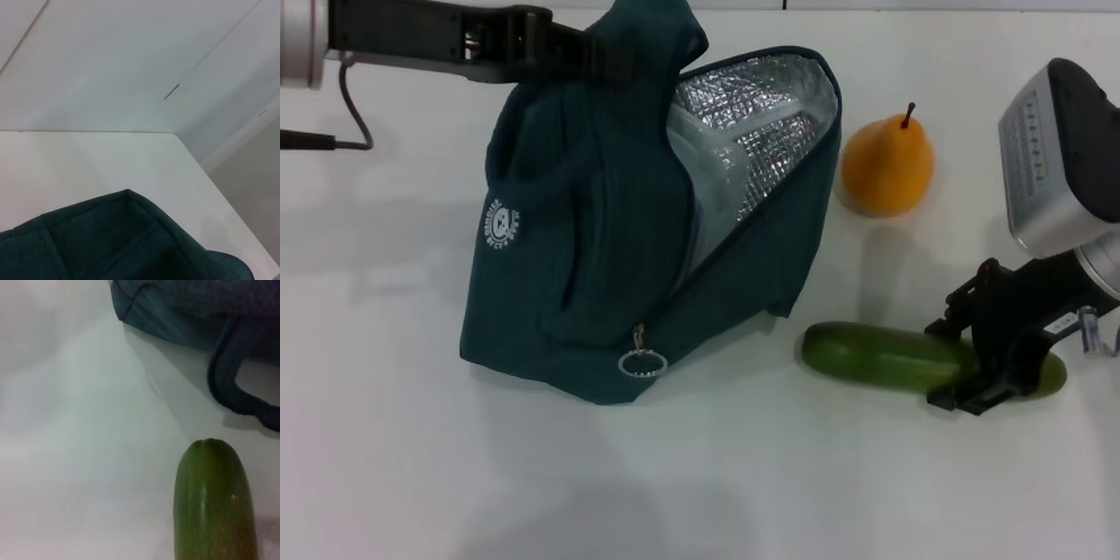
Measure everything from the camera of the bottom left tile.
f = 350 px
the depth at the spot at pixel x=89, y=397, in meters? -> Around 0.263 meters.
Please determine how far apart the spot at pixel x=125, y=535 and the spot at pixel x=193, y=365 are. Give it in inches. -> roughly 4.9 inches
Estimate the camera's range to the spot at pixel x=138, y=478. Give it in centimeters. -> The depth is 23.1 centimeters.
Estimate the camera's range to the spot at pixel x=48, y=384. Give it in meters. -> It's 0.270 meters away.
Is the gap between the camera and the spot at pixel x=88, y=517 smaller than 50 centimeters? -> yes
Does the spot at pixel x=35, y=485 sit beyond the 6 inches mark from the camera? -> yes
